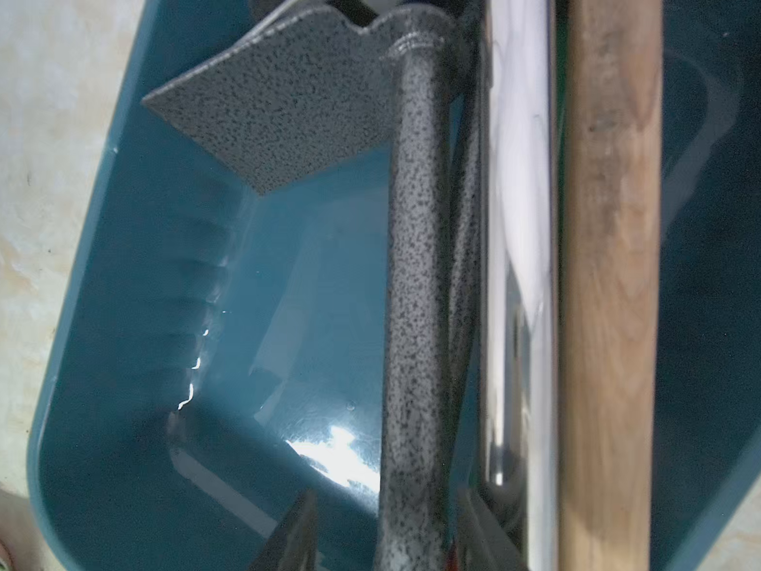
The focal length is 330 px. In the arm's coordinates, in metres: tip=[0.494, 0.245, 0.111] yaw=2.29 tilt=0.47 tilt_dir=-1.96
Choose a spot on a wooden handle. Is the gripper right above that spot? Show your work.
Wooden handle: at (609, 303)
Spot straight below the gripper: (391, 495)
Error right in the image ≈ 0.059 m
Error up in the image ≈ 0.054 m
Image right, in the arm's axes = (cos(yaw), sin(yaw)) = (cos(2.29), sin(2.29)) = (-0.659, 0.752)
Image up, in the arm's axes = (-sin(yaw), cos(yaw)) = (-0.752, -0.659)
Move = error right · image right + error up · image up = 0.059 · (-0.659, 0.752) + 0.054 · (-0.752, -0.659) = (-0.079, 0.009) m
Target = tip + move = (0.494, 0.245) + (-0.079, 0.009) = (0.415, 0.254) m
Distance to move = √((-0.079)² + 0.009²) = 0.080 m
Lined up (within 0.02 m)? 0.080 ≥ 0.02, so no
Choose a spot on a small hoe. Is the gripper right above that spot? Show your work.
Small hoe: at (413, 281)
Spot straight below the gripper: (391, 495)
Error right in the image ≈ 0.004 m
Error up in the image ≈ 0.058 m
Image right, in the arm's axes = (cos(yaw), sin(yaw)) = (cos(2.29), sin(2.29)) = (-0.659, 0.752)
Image up, in the arm's axes = (-sin(yaw), cos(yaw)) = (-0.752, -0.659)
Move = error right · image right + error up · image up = 0.004 · (-0.659, 0.752) + 0.058 · (-0.752, -0.659) = (-0.046, -0.035) m
Target = tip + move = (0.494, 0.245) + (-0.046, -0.035) = (0.448, 0.210) m
Distance to move = √((-0.046)² + (-0.035)²) = 0.058 m
Lined up (within 0.02 m)? 0.058 ≥ 0.02, so no
